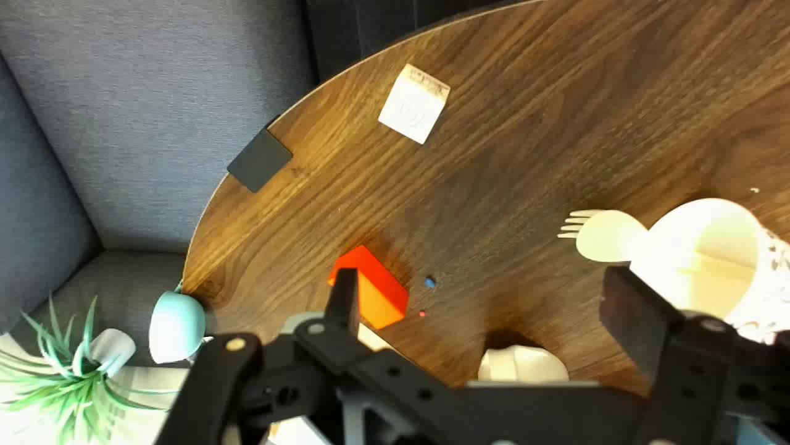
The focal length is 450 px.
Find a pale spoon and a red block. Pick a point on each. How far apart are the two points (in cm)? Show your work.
Pale spoon: at (608, 236), depth ≈ 32.5 cm
Red block: at (376, 290), depth ≈ 33.8 cm
Offset across the image ≈ 17.2 cm
Depth offset = 33.8 − 32.5 = 1.3 cm
Straight-line distance = √(offset across the image² + depth offset²) = √(17.2² + 1.3²) = 17.2 cm
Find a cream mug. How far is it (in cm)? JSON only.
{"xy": [524, 364], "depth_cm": 35.0}
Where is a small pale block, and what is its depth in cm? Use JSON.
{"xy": [415, 104], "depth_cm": 26.6}
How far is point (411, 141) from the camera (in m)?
0.30
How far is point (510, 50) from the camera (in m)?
0.27
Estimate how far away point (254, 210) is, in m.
0.35
